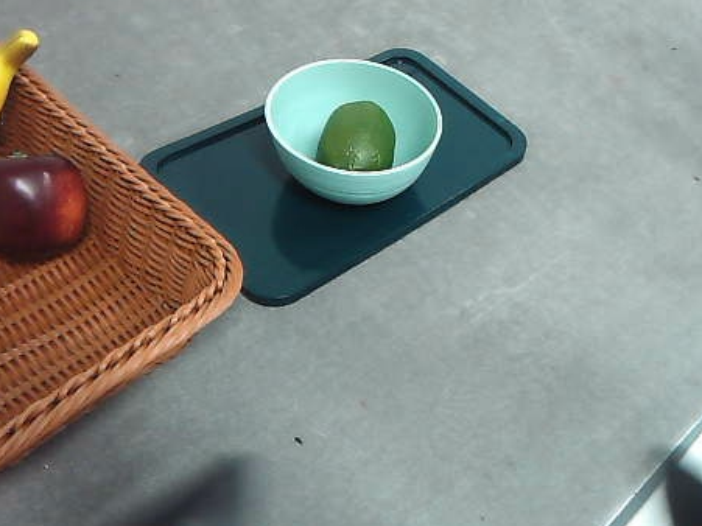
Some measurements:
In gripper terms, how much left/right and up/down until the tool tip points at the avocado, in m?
Left by 0.069 metres and up by 0.004 metres
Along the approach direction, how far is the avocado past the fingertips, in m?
Roughly 0.406 metres
